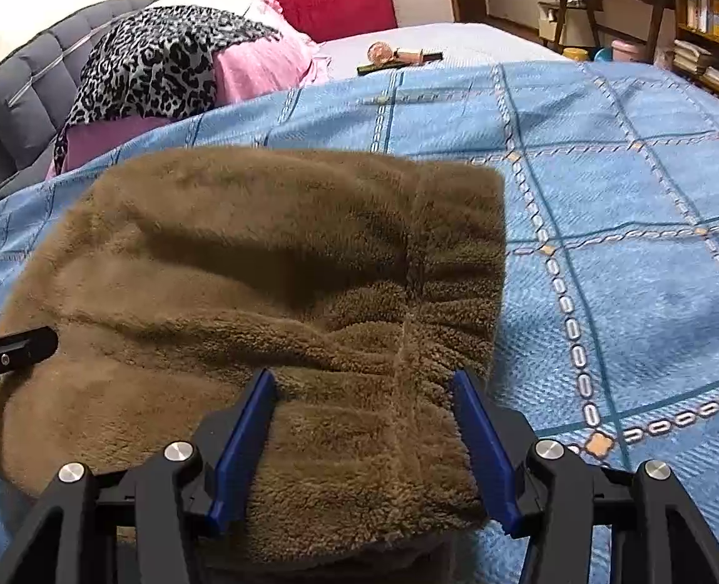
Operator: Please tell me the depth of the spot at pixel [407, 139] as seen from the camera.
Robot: 0.346 m
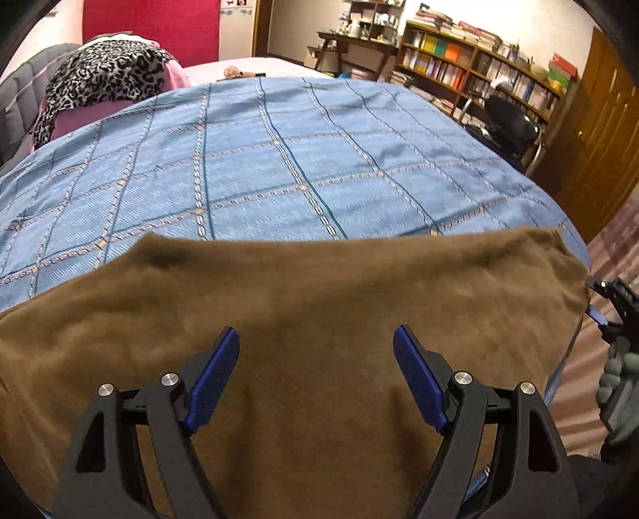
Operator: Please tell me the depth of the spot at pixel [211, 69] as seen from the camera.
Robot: 1.443 m
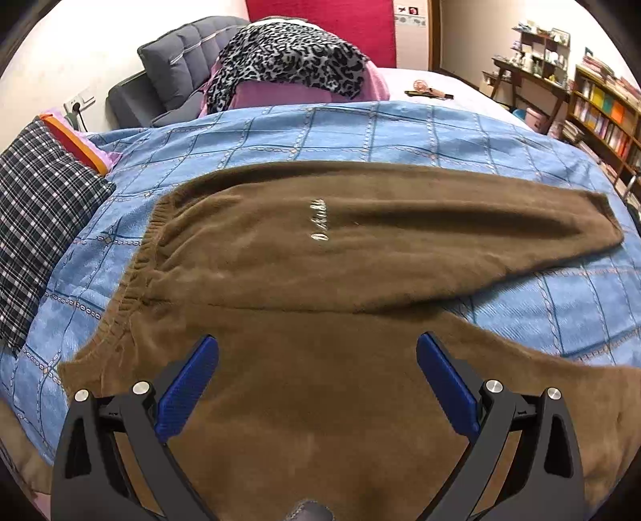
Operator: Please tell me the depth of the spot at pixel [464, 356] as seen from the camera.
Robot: 0.181 m
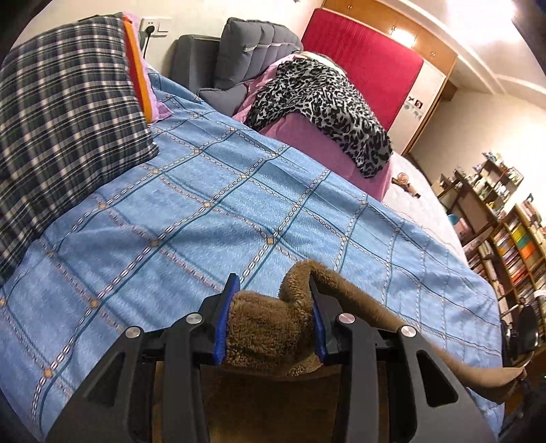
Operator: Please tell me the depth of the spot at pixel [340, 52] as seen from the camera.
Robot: 2.191 m
